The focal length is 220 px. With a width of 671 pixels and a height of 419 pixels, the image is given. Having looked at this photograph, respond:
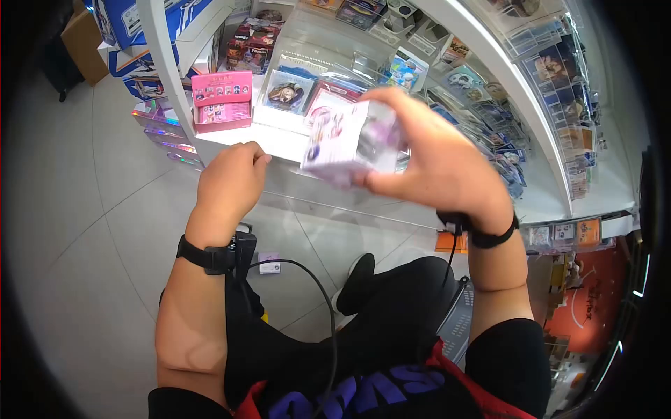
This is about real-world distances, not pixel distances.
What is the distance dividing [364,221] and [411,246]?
33.2 cm

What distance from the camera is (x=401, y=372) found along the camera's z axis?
0.234 meters

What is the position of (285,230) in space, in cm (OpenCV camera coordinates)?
(-18.1, 11.8, 84.8)

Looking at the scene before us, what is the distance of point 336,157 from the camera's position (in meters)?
0.204

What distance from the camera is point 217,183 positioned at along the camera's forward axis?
9.55 inches

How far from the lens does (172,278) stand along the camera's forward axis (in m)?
0.205

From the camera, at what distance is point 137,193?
2.040 feet

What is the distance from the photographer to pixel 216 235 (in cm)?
22.7

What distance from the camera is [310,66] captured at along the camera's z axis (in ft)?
1.190

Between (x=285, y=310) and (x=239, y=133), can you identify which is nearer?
(x=239, y=133)

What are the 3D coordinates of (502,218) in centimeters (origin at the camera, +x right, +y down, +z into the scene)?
(18.2, 1.8, 17.2)

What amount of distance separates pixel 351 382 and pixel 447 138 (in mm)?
322

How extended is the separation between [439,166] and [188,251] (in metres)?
0.285

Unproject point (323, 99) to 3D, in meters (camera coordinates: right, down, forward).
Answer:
(-0.012, -0.206, 0.400)

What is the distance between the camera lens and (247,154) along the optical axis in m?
0.274

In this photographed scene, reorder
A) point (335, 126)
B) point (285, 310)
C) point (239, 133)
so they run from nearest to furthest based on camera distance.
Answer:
point (335, 126), point (239, 133), point (285, 310)

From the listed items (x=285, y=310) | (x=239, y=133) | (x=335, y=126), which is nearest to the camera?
(x=335, y=126)

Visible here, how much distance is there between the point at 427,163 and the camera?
174 mm

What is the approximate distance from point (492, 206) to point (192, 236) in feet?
1.091

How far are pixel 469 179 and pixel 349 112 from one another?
5.59 inches

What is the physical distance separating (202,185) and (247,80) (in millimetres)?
198
